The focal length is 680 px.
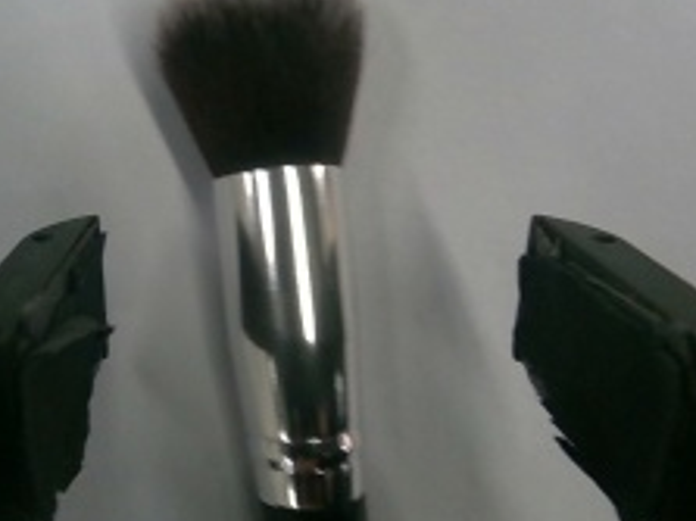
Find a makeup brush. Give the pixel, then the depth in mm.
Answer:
(285, 248), 100 mm

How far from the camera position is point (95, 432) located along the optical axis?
0.11 meters

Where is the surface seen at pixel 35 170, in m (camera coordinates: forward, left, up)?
(0.112, 0.055, 0.016)

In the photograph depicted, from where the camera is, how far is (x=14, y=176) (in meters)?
0.11

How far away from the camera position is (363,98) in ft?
0.41

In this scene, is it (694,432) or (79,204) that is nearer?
(694,432)

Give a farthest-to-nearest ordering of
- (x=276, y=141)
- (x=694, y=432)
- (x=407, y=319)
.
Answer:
(x=407, y=319) → (x=276, y=141) → (x=694, y=432)

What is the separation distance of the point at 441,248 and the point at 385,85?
3.1 cm

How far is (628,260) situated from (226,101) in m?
0.06

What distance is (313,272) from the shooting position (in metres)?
0.10

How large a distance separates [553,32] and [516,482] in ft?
0.27

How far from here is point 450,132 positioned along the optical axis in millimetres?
128

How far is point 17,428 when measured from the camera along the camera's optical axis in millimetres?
63

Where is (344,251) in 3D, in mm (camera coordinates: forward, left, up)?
(106, 1, 2)

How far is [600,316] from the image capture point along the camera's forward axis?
0.270 feet

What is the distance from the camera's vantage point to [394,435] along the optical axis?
0.12 m

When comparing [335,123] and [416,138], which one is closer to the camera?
[335,123]
